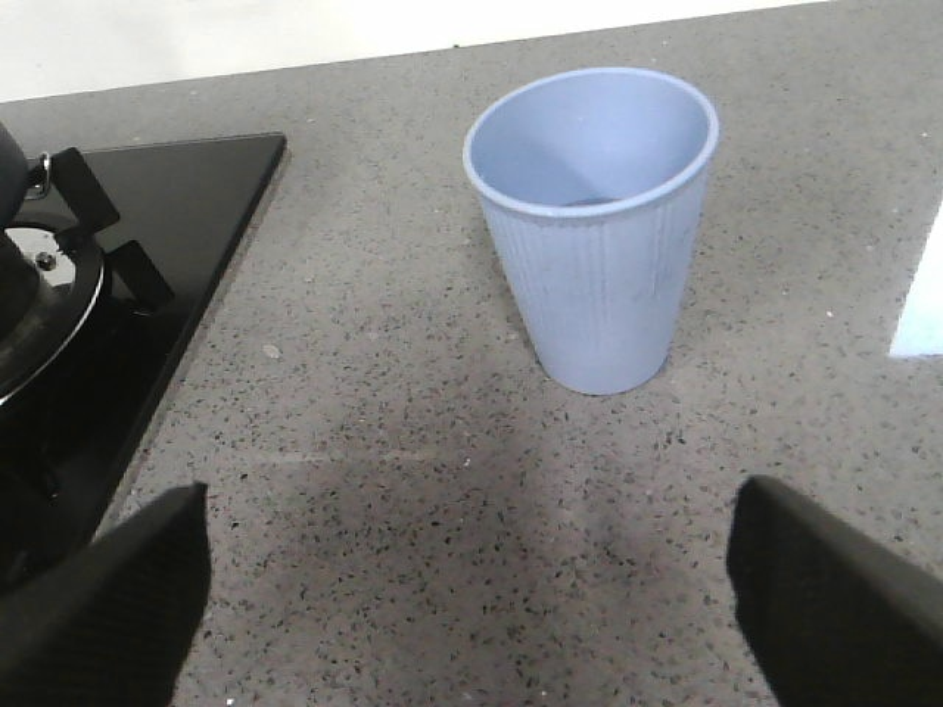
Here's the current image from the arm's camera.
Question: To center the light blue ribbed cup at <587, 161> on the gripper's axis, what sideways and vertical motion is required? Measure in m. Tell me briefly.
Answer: Shift 0.04 metres to the right and 0.04 metres up.

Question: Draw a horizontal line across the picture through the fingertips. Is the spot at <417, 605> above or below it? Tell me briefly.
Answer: The spot at <417, 605> appears below the fingertips in the picture.

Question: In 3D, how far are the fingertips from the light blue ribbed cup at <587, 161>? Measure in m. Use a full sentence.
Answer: The Euclidean distance from the gripper fingertips to the light blue ribbed cup at <587, 161> is 0.19 metres.

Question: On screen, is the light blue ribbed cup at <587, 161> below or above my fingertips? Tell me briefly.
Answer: The light blue ribbed cup at <587, 161> appears above the fingertips in the image.

